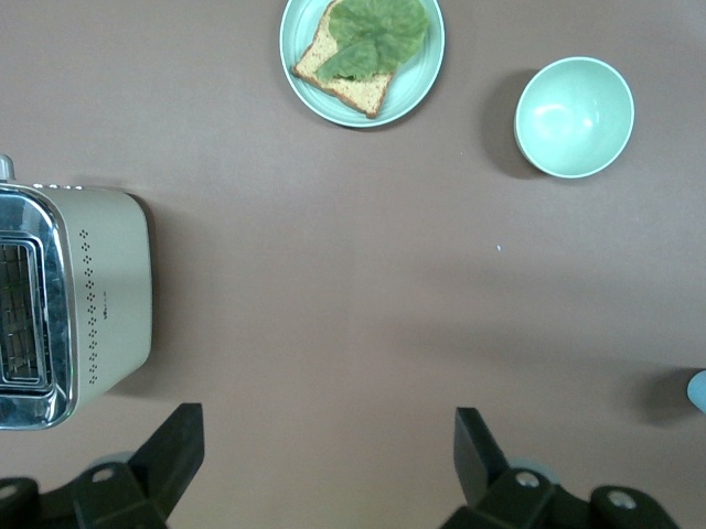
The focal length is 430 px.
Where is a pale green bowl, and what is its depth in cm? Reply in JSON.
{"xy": [575, 117], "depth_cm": 52.6}
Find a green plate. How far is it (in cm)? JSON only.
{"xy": [426, 68], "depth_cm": 52.4}
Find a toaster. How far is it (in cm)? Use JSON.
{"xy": [77, 302], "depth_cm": 42.6}
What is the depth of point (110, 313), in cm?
48.3
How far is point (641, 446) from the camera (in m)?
0.605
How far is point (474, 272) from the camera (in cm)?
57.4
